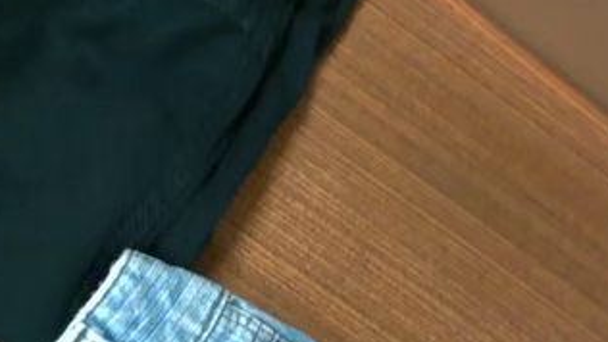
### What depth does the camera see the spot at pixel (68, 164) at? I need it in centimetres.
22 centimetres

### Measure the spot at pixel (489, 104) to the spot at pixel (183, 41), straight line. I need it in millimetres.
164 millimetres

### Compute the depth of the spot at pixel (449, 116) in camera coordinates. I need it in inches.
13 inches

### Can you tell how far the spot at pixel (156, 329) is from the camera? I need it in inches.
8 inches

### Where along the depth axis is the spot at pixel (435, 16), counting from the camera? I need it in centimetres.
34 centimetres

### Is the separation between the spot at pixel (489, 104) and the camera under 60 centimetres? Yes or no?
yes

